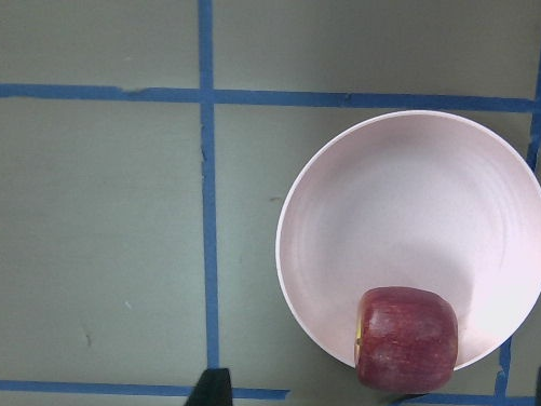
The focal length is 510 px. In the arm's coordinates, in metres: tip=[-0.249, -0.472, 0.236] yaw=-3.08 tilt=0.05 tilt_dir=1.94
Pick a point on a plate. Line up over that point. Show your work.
Plate: pixel (422, 217)
Where the gripper would land: (363, 232)
Offset right in the picture ≈ 0.045 m
Offset up in the picture ≈ 0.010 m
Picture right, in the arm's axes = (cos(yaw), sin(yaw)) = (cos(-3.08), sin(-3.08)) = (-0.998, -0.062)
Picture up, in the arm's axes = (-sin(yaw), cos(yaw)) = (0.062, -0.998)
Move = offset right · picture right + offset up · picture up = 0.045 · (-0.998, -0.062) + 0.010 · (0.062, -0.998) = (-0.044, -0.013) m
New position = tip + move = (-0.249, -0.472) + (-0.044, -0.013) = (-0.293, -0.485) m
Length of the move = √((-0.044)² + (-0.013)²) = 0.046 m
Already lined up (within 0.02 m)? 0.046 ≥ 0.02, so no
